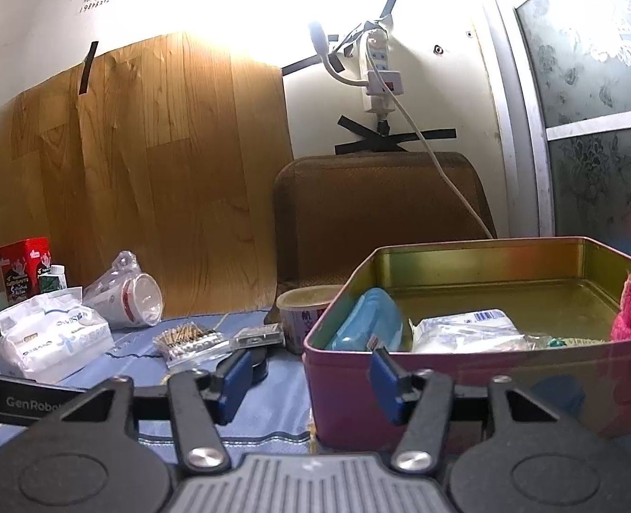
Question: If you stretched a string from the spot at (29, 405) straight to the spot at (444, 417), how long would it be?
Answer: 17.3 centimetres

Question: Roughly how far is the spot at (75, 306) from the spot at (327, 75) in the actual scene?
Answer: 54.6 centimetres

Question: i need the depth for the spot at (444, 417)
Answer: 6.9 centimetres

Question: Depth to the spot at (361, 173), please.
Answer: 56.4 centimetres

Question: Is the spot at (327, 75) more in the foreground than the spot at (75, 306)? Yes or no?
Answer: no

Question: Is the spot at (587, 346) less than 6.1 centimetres out from the lens? Yes or no?
Answer: no

